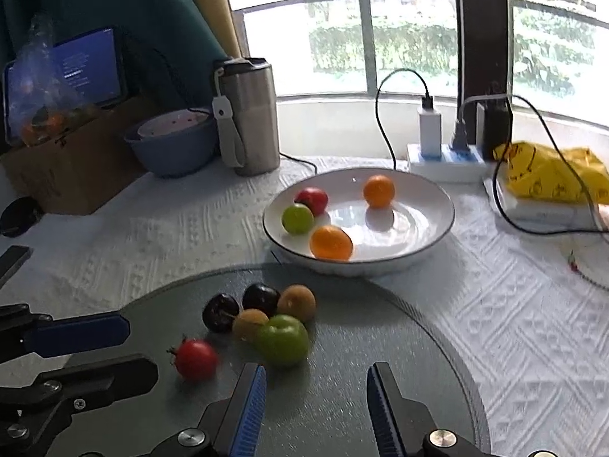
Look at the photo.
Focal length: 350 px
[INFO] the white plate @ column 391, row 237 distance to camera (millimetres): 313
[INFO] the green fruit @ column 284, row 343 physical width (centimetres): 3
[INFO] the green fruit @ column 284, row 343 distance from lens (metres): 0.21
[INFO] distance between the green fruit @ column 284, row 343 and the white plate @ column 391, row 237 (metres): 0.16
